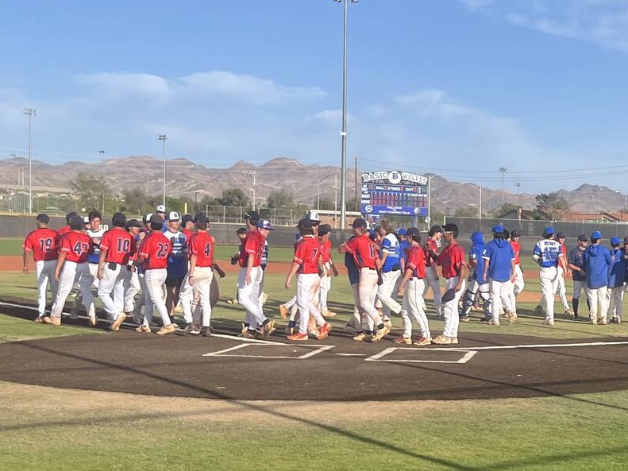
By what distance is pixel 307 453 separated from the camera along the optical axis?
6.72 meters

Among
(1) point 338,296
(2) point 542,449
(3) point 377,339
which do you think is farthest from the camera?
(1) point 338,296

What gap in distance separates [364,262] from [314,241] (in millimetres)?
904

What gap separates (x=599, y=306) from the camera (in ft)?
58.8

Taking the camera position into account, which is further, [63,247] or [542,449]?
[63,247]

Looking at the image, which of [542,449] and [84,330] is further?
[84,330]

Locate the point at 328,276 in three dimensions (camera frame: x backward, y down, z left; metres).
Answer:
(-16.69, 0.81, -0.28)

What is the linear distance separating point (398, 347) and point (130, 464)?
24.7ft

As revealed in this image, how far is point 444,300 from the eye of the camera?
13639 mm

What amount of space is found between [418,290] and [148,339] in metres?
4.37

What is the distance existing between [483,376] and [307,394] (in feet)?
8.46

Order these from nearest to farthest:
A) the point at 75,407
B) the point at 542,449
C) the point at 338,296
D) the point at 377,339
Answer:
the point at 542,449 < the point at 75,407 < the point at 377,339 < the point at 338,296

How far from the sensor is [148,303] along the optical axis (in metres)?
14.7

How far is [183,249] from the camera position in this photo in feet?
49.5

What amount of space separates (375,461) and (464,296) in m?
11.8

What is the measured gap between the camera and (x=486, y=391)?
31.5 feet

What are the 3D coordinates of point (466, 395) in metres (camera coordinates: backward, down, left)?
(-9.34, 1.75, -1.67)

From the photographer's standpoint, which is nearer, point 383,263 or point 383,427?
point 383,427

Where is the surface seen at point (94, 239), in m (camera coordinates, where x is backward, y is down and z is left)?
(-16.01, 0.08, 4.12)

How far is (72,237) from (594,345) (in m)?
8.99

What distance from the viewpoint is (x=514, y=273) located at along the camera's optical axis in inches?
702

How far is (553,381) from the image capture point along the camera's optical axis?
10320mm

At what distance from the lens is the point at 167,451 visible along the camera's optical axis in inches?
265
